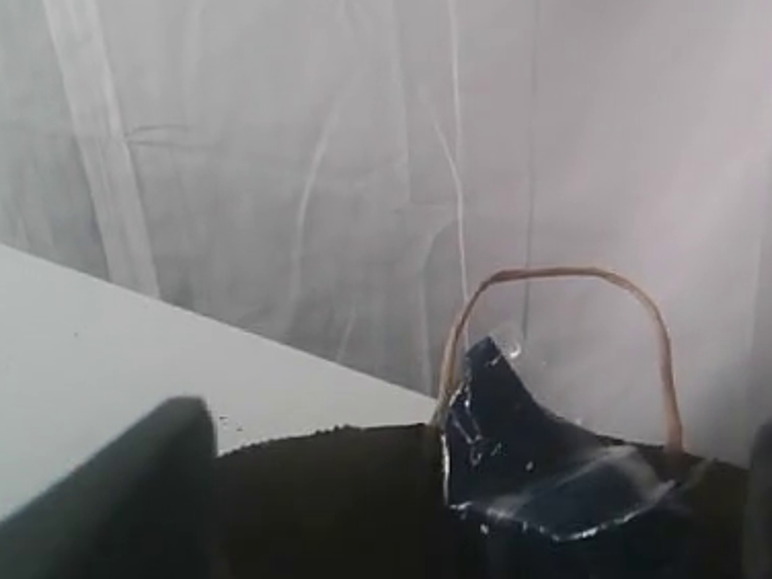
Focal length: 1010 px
Prompt: How far from the camera would you say the dark blue packet near (543, 475) is?
Response: around 10.2 in

Prompt: Compared with the jaws, is the dark blue packet near (543, 475) on the left or the right?
Response: right

